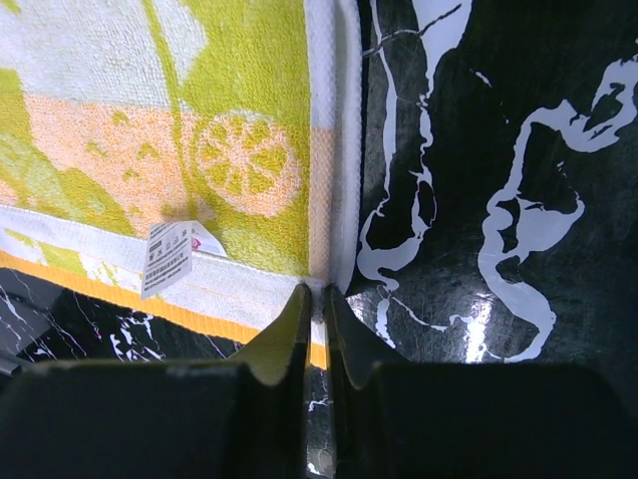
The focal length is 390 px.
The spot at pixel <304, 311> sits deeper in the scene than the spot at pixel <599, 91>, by 1.5 in.
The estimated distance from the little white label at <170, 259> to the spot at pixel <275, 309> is 1.8 in.
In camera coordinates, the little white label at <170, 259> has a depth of 5.6 in.
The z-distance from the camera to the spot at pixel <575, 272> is 4.3 in.
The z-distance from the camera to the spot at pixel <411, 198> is 4.6 in.
